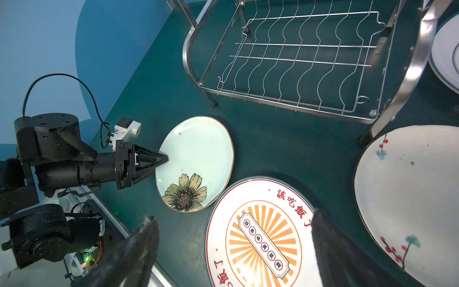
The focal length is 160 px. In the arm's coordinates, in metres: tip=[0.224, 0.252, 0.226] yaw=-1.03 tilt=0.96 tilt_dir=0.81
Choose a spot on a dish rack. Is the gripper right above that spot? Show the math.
Dish rack: at (302, 56)
Going straight down, the gripper lands at: (274, 221)
Error right in the image ≈ 0.098 m
Error up in the image ≈ 0.312 m
Image right, in the arm's axes = (cos(yaw), sin(yaw)) = (cos(-1.03), sin(-1.03)) = (0.515, -0.857)
Image up, in the arm's axes = (-sin(yaw), cos(yaw)) = (0.857, 0.515)
Move = error right × image right + error up × image up = 0.098 × (0.515, -0.857) + 0.312 × (0.857, 0.515) = (0.318, 0.077) m
Target = tip + move = (0.224, 0.252) + (0.318, 0.077) = (0.542, 0.329) m
Distance to move = √(0.318² + 0.077²) = 0.327 m
Lined up (within 0.02 m)? 0.327 ≥ 0.02, so no
